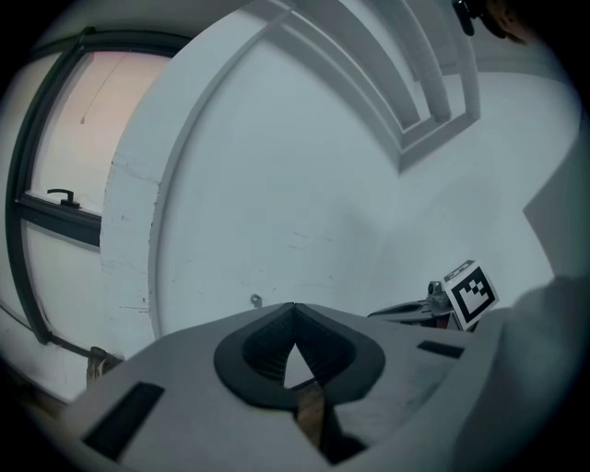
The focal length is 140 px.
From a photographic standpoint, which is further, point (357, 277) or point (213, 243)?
point (357, 277)

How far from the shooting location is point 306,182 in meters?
0.370

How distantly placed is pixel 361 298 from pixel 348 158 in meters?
0.728

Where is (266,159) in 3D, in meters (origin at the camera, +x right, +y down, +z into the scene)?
(-0.065, -0.180, 0.300)

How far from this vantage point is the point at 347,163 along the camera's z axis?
44.1 centimetres

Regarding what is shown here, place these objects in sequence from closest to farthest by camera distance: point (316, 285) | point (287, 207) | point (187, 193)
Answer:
point (187, 193) → point (287, 207) → point (316, 285)

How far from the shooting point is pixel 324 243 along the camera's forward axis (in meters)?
0.459

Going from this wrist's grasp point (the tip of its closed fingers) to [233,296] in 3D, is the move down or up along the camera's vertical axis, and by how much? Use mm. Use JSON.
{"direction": "down", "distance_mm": 104}

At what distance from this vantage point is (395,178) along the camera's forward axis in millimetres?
681

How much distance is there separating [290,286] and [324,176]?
0.354 meters

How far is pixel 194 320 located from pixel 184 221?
251 mm

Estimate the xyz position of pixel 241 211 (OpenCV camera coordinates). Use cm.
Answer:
(-11.9, -5.4, 29.7)

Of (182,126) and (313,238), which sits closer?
(182,126)

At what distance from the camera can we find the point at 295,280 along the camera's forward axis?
16.76 inches

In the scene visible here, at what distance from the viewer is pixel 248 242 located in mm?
322

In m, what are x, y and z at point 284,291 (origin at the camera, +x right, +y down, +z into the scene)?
(-0.032, 0.173, 0.412)

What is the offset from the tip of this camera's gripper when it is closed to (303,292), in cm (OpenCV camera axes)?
(2.3, 14.2, 34.8)

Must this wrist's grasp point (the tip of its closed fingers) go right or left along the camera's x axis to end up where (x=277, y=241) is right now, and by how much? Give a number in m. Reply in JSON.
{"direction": "left", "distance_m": 0.052}

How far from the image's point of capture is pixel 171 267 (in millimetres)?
236

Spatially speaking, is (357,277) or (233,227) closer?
(233,227)

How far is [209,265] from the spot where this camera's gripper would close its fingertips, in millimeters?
264

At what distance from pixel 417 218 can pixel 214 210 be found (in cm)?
87.9

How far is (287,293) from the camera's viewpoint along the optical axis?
1.374 ft

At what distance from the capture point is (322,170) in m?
0.390

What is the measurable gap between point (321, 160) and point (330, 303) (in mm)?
554

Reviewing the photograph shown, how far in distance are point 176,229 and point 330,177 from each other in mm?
430

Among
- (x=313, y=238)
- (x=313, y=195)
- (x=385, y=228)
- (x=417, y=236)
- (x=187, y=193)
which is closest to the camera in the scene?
(x=187, y=193)
